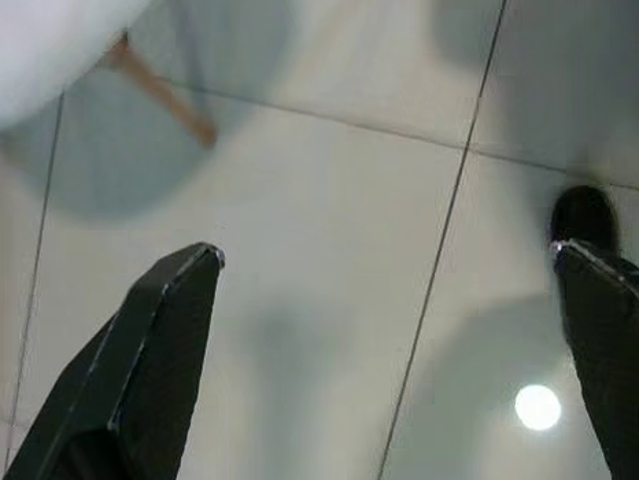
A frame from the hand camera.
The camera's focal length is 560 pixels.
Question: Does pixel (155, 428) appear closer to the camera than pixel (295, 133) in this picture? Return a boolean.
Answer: True

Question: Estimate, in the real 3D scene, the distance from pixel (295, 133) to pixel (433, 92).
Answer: It's about 20.1 cm.

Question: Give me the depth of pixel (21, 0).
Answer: It's roughly 34.5 cm from the lens.

